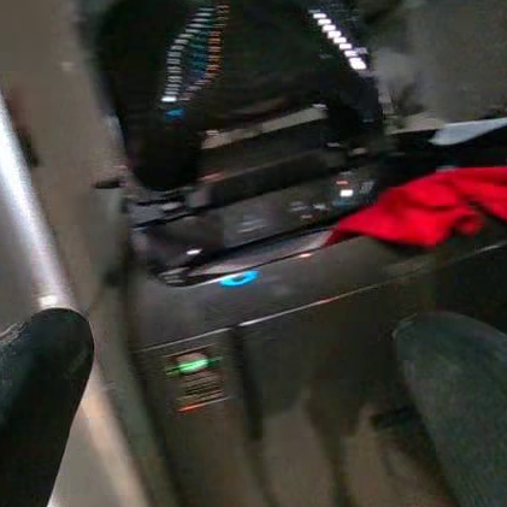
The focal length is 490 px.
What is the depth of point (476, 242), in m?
0.478
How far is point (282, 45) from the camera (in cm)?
76.5
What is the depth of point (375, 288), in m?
0.469
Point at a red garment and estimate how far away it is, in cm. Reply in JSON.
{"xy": [438, 205], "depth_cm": 46.8}
